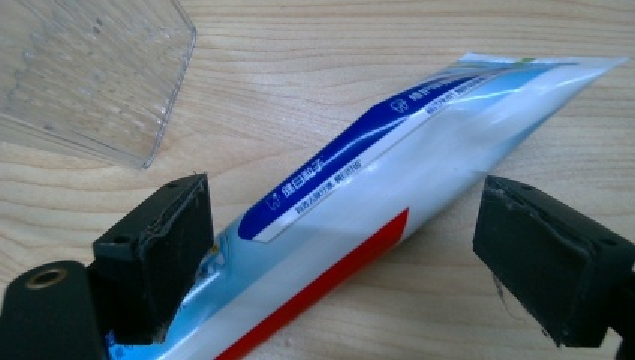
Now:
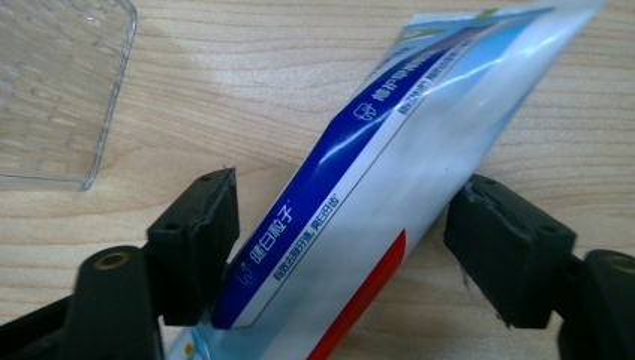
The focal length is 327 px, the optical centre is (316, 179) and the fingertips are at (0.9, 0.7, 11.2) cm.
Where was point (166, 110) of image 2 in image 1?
[215, 104]
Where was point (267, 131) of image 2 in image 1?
[300, 120]
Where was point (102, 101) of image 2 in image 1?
[165, 97]
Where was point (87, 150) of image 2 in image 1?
[150, 136]
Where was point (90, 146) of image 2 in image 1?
[152, 133]
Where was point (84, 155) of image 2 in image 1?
[147, 139]
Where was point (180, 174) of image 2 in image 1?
[224, 155]
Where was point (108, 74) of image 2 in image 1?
[171, 77]
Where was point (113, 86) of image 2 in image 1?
[174, 86]
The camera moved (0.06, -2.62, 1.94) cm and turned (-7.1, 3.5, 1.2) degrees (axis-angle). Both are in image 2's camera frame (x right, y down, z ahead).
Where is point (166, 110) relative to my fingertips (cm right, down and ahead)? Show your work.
Same point in image 1: (215, 104)
Lens distortion: small
With the camera's turn undone = (215, 104) rotated by (7.1, -3.5, -1.2) degrees = (186, 60)
Shift in y = 60 - 110 = -50 px
Pixels from centre = 60 - 179 = -119 px
Depth = (focal length × move down - pixels from centre × move ahead) / shift = (327 × (-2.62) - (-119) × 1.94) / (-50) = (-856.74 - (-230.86)) / (-50) = -625.88 / (-50) = 12.5 cm
Right of the camera = (x - centre x) × depth / focal length = (166 - 316) × 12.5 / 327 = -5.7 cm
Down from the camera = (y - centre y) × depth / focal length = (110 - 179) × 12.5 / 327 = -2.6 cm
Offset = (right, down, depth) - fingertips = (-5.7, -2.6, 12.5) - (0.9, 0.7, 11.2) = (-6.6, -3.3, 1.3) cm
If I closed now, would that point be between the fingertips? no
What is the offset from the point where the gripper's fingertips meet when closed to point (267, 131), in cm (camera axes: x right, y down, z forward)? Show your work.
Same point in image 1: (300, 120)
Lens distortion: small
With the camera's turn undone = (300, 120) rotated by (7.1, -3.5, -1.2) degrees = (277, 77)
Shift in y = 77 - 131 = -54 px
Pixels from centre = 77 - 179 = -102 px
Depth = (focal length × move down - pixels from centre × move ahead) / shift = (327 × (-2.62) - (-102) × 1.94) / (-54) = (-856.74 - (-197.88)) / (-54) = -658.86 / (-54) = 12.2 cm
Right of the camera = (x - centre x) × depth / focal length = (267 - 316) × 12.2 / 327 = -1.8 cm
Down from the camera = (y - centre y) × depth / focal length = (131 - 179) × 12.2 / 327 = -1.8 cm
Offset = (right, down, depth) - fingertips = (-1.8, -1.8, 12.2) - (0.9, 0.7, 11.2) = (-2.7, -2.5, 1.0) cm
If I closed now, would that point be between the fingertips? no
